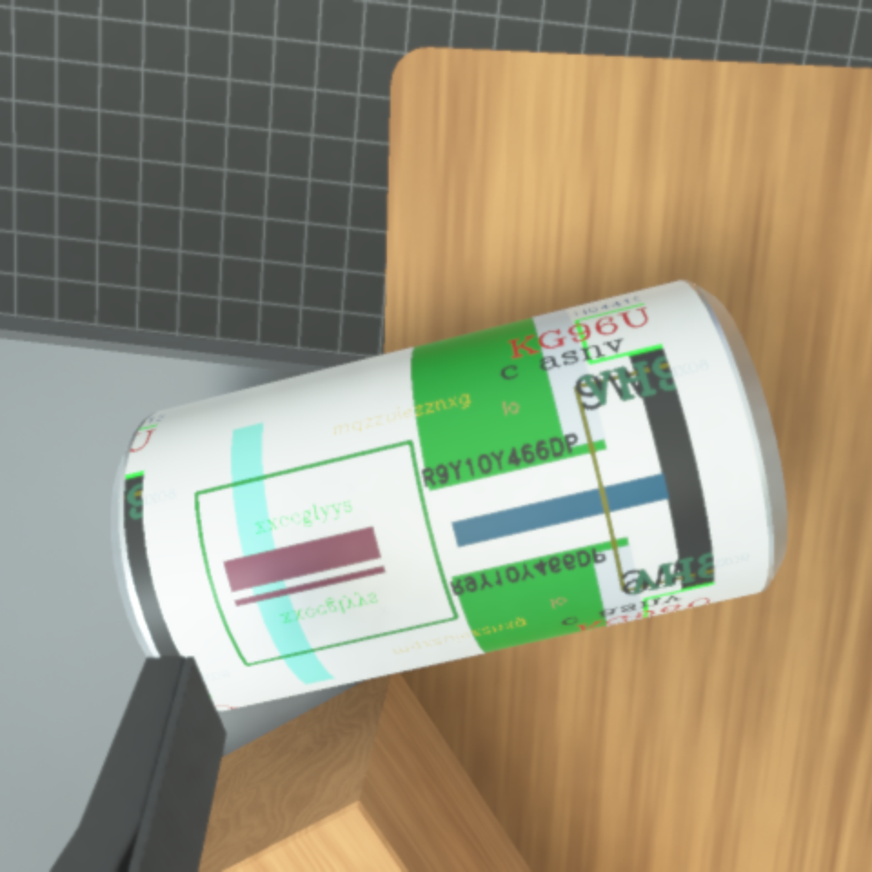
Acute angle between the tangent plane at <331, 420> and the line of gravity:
39°
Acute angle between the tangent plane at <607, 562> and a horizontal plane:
16°
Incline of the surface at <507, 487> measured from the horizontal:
15°
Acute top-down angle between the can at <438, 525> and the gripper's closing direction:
12°
